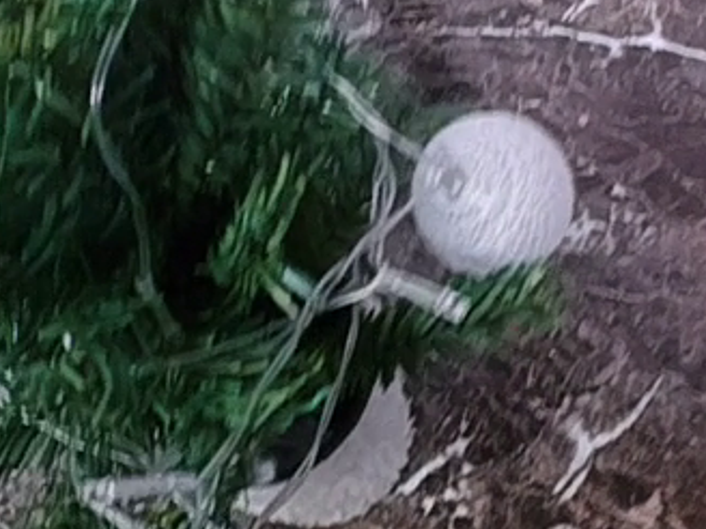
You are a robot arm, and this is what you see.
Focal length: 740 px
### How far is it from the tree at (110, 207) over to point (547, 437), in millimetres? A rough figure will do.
around 224 millimetres

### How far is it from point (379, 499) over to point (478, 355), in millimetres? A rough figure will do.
around 85 millimetres

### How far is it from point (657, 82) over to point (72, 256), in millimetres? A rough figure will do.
around 375 millimetres

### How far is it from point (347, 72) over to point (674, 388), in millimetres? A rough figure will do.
around 205 millimetres

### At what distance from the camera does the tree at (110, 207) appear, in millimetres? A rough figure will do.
around 167 millimetres

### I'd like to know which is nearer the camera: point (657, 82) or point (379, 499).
point (379, 499)

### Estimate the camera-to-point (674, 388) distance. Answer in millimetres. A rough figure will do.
around 304 millimetres

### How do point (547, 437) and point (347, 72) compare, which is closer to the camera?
point (347, 72)

